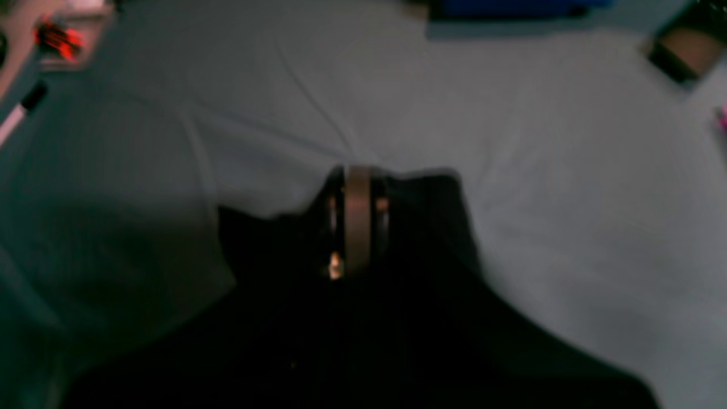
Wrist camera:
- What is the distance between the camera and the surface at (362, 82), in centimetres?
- 28.7 centimetres.
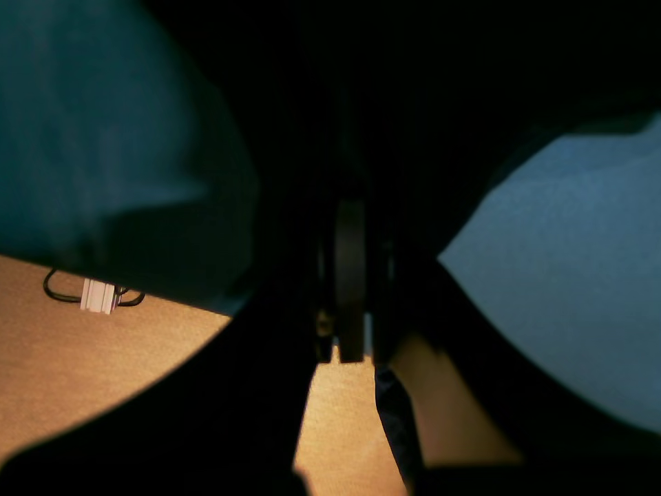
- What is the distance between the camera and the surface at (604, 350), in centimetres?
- 18.9 centimetres.
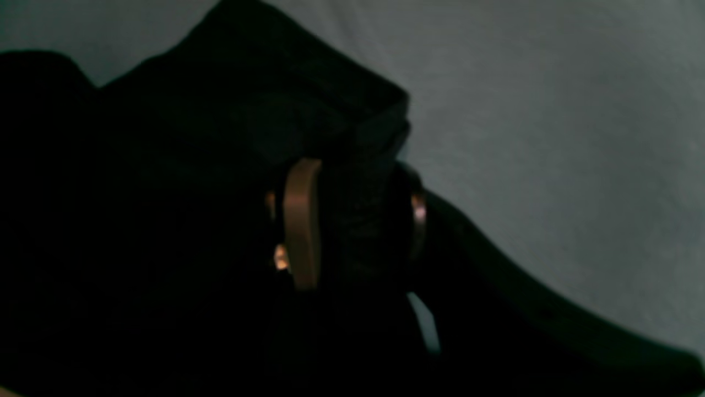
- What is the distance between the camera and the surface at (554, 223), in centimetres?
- 9.7 centimetres.
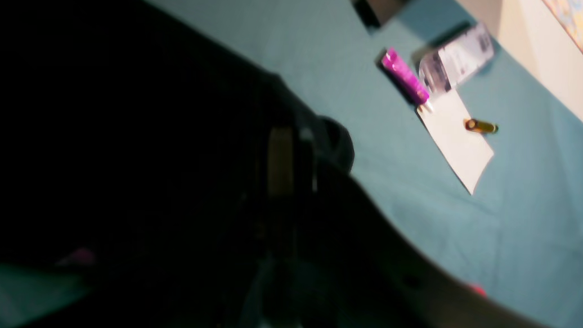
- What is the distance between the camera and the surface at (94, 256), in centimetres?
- 18.6 centimetres.
